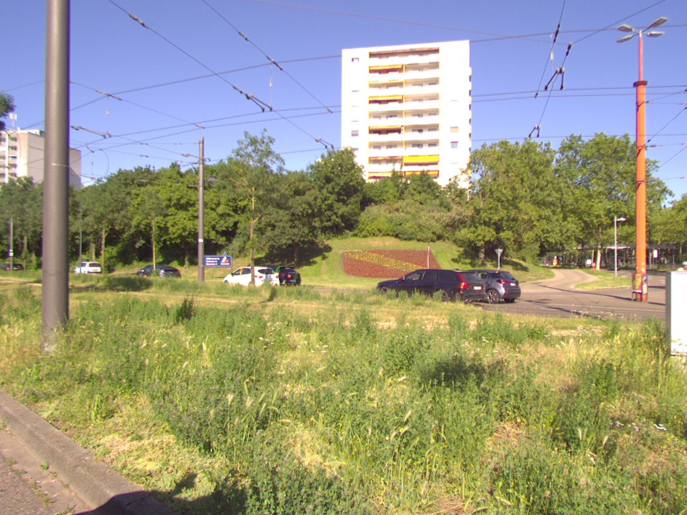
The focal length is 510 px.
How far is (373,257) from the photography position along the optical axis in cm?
4890

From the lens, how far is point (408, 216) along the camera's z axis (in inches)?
2149

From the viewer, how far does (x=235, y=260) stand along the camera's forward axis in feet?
181

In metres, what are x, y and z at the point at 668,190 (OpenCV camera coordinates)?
(44.57, -8.97, 67.07)

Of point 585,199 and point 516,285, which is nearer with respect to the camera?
point 516,285

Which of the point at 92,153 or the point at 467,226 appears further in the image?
the point at 467,226

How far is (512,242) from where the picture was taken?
46.7 m

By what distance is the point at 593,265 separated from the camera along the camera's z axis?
60423mm

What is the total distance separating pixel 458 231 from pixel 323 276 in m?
16.6

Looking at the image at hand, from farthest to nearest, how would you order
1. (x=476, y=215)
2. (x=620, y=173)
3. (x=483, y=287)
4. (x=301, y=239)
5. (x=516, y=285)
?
(x=620, y=173) → (x=476, y=215) → (x=301, y=239) → (x=516, y=285) → (x=483, y=287)

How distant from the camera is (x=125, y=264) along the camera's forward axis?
67.0 m

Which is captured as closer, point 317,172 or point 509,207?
point 509,207

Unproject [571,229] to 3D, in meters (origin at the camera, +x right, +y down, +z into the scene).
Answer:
(30.97, -3.74, 67.11)

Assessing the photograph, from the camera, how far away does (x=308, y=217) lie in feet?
152

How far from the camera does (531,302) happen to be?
75.4 ft

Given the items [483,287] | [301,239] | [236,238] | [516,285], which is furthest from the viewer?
[236,238]

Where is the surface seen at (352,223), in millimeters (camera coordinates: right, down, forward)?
(984, -3549, 53371)

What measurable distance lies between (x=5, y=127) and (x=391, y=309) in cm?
1362

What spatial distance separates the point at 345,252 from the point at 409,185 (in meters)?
17.9

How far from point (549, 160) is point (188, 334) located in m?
71.9

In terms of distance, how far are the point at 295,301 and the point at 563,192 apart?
5787cm

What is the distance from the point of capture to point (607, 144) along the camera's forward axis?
67766 millimetres

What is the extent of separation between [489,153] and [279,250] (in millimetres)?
20918
